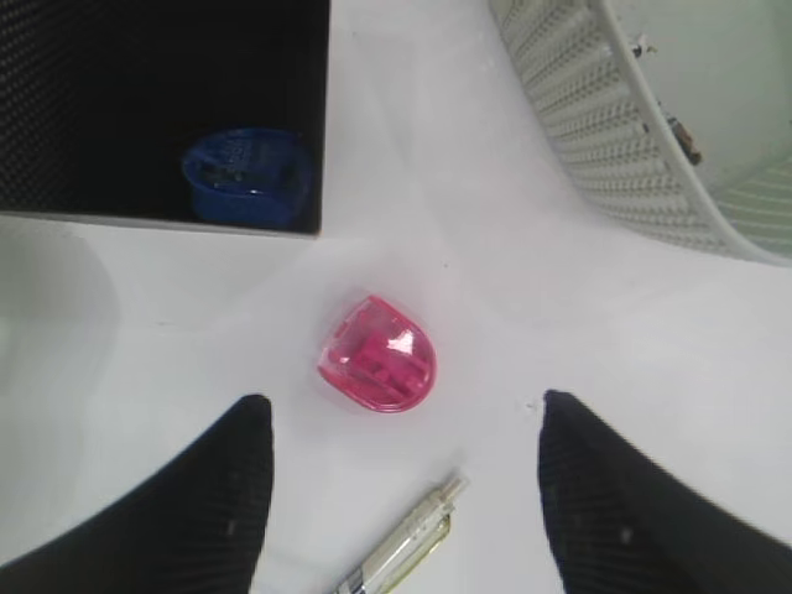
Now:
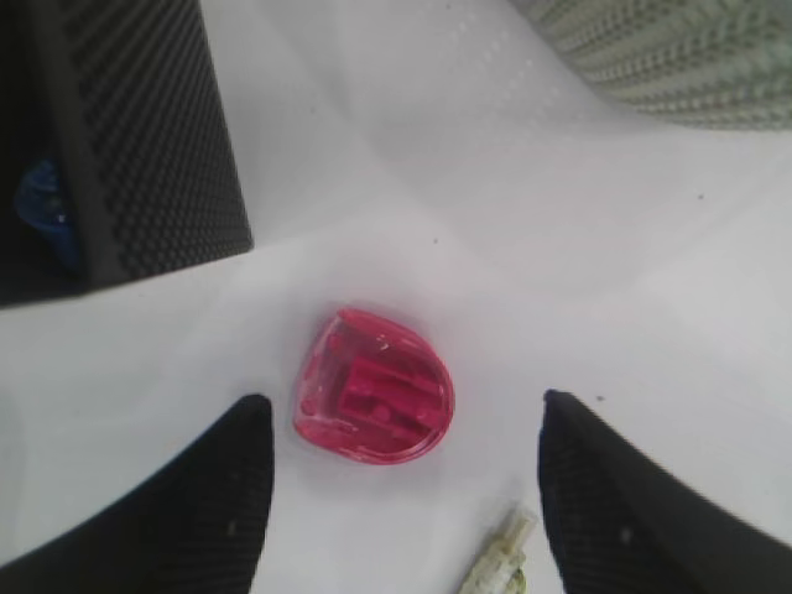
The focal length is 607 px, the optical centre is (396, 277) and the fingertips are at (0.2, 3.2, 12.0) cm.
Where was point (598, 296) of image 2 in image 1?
[551, 332]
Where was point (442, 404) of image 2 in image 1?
[426, 378]
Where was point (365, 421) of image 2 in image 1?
[369, 377]
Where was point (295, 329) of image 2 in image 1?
[334, 301]
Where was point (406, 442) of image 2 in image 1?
[394, 399]
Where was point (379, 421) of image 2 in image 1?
[379, 380]
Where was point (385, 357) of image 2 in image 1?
[393, 336]
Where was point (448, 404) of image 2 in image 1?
[430, 380]
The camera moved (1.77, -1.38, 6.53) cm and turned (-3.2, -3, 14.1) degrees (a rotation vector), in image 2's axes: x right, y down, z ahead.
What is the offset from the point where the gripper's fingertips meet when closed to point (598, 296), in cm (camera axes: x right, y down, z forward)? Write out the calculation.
In image 1: (551, 332)
Lens distortion: small
Corrected for the turn = (551, 332) rotated by (3.2, 3, -14.1) degrees = (589, 255)
Disparity in y = 255 - 296 = -41 px
Pixels from centre = 255 - 277 = -22 px
Depth = (focal length * move down - pixels from centre * move ahead) / disparity = (607 * (-1.38) - (-22) * 6.53) / (-41) = (-837.66 - (-143.66)) / (-41) = -694 / (-41) = 16.9 cm
Right of the camera = (x - centre x) * depth / focal length = (598 - 396) * 16.9 / 607 = 5.6 cm
Down from the camera = (y - centre y) * depth / focal length = (296 - 277) * 16.9 / 607 = 0.5 cm
Offset = (right, down, depth) - fingertips = (5.6, 0.5, 16.9) - (0.2, 3.2, 12.0) = (5.4, -2.7, 4.9) cm
If I closed now, would that point be between the fingertips? no
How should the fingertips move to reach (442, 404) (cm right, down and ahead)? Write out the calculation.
In image 1: (426, 378)
Lens distortion: small
Corrected for the turn = (426, 378) rotated by (3.2, 3, -14.1) degrees = (477, 330)
Disparity in y = 330 - 404 = -74 px
Pixels from centre = 330 - 277 = 53 px
Depth = (focal length * move down - pixels from centre * move ahead) / disparity = (607 * (-1.38) - 53 * 6.53) / (-74) = (-837.66 - 346.09) / (-74) = -1183.75 / (-74) = 16.0 cm
Right of the camera = (x - centre x) * depth / focal length = (442 - 396) * 16.0 / 607 = 1.2 cm
Down from the camera = (y - centre y) * depth / focal length = (404 - 277) * 16.0 / 607 = 3.3 cm
Offset = (right, down, depth) - fingertips = (1.2, 3.3, 16.0) - (0.2, 3.2, 12.0) = (1.0, 0.1, 4.0) cm
If I closed now, would that point be between the fingertips? no
